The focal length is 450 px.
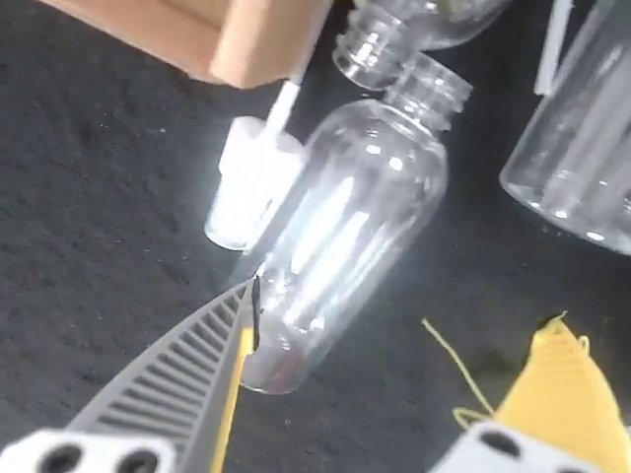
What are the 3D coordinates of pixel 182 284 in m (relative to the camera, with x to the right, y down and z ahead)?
(-0.054, 0.024, 0.200)

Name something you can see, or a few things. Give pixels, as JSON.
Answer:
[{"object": "small uncapped bottle", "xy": [345, 236]}]

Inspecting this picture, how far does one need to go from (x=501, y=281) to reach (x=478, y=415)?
0.187 feet

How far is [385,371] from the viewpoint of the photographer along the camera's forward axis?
0.600ft

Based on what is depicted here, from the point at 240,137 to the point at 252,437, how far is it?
0.146 m

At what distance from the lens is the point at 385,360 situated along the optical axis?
18.1 centimetres

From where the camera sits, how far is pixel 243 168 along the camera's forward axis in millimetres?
155

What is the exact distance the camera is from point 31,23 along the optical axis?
0.180 meters

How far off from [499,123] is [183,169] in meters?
0.117

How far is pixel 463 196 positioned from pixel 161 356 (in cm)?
10.7

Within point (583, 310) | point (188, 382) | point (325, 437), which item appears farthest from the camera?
point (325, 437)

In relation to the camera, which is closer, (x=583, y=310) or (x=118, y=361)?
(x=583, y=310)

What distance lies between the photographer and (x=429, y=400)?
0.181 meters

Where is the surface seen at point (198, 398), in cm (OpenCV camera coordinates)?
(-2.1, 3.4, 9.1)

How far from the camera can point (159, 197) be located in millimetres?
189

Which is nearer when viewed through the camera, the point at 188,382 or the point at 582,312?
the point at 188,382

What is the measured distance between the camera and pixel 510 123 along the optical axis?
0.140 m

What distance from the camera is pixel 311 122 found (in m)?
0.158
